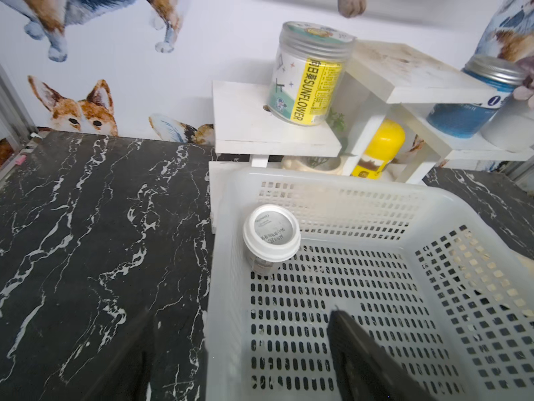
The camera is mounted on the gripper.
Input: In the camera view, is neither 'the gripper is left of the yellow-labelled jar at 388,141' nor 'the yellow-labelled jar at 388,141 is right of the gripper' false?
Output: Yes
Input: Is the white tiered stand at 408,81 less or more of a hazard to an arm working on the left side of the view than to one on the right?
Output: Less
